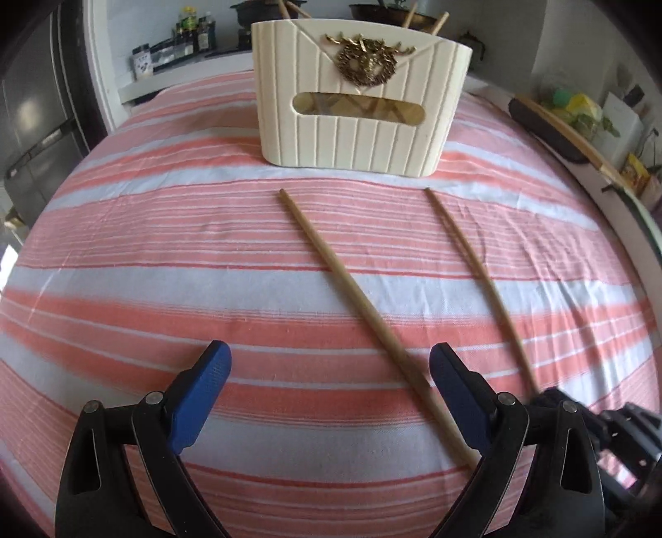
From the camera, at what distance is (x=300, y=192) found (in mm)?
179

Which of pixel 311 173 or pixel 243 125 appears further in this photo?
pixel 243 125

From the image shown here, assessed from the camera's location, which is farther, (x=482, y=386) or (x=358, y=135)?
(x=358, y=135)

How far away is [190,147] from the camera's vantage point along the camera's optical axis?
0.221 m

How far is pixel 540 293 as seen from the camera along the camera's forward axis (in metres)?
0.143

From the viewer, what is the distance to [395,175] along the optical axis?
20.4 cm

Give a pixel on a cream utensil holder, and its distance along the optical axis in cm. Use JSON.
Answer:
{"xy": [355, 121], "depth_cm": 16.4}

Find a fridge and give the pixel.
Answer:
(38, 125)

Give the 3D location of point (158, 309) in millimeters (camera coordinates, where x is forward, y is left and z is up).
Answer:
(122, 98, -20)

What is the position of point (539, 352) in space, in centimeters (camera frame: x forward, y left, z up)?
(11.8, -13.6, -5.1)

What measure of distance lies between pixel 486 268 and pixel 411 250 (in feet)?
0.186

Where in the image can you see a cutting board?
(558, 128)

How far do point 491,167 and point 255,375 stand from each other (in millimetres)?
305

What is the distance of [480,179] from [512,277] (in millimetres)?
121

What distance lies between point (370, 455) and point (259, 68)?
0.790 feet

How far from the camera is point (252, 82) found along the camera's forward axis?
14.89 inches

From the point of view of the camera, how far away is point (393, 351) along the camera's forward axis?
0.118 metres

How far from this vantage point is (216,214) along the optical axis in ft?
0.542

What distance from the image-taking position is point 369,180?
192 millimetres

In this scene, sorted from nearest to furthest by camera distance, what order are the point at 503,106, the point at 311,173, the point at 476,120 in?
the point at 311,173 < the point at 476,120 < the point at 503,106
